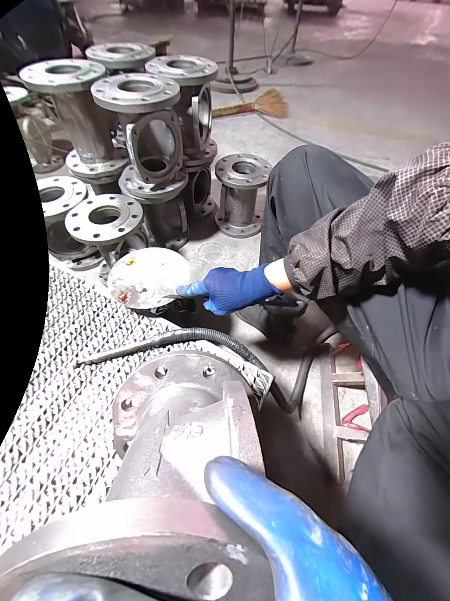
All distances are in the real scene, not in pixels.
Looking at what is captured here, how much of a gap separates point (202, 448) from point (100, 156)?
827 mm

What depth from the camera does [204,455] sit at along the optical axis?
0.18 meters

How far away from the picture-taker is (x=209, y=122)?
0.80m

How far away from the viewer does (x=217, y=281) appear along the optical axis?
38.6 centimetres

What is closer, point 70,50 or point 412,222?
point 412,222

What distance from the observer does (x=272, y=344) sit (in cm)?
67.2

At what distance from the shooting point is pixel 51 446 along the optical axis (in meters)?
0.36

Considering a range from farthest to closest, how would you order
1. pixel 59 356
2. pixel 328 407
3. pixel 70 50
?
pixel 70 50 > pixel 328 407 > pixel 59 356

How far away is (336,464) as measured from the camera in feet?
1.63

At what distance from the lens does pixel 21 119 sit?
2.976 ft

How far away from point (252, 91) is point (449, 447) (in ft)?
8.64

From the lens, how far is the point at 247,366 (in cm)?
42.7

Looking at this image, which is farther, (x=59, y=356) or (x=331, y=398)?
(x=331, y=398)

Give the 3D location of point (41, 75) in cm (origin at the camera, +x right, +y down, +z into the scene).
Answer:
(-41.9, -51.3, 53.1)

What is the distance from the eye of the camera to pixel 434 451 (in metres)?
0.25

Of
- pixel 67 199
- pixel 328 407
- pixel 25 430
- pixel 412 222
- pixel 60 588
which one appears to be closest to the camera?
pixel 60 588

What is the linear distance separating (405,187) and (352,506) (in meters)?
0.36

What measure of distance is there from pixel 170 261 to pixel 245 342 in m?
0.31

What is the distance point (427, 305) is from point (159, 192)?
2.138 feet

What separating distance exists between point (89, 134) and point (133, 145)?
0.648 ft

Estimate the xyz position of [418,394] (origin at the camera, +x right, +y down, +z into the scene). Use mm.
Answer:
(229, 111, 276)

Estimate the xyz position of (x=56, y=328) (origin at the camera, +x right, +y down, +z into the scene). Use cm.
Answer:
(-33.7, 5.5, 46.5)
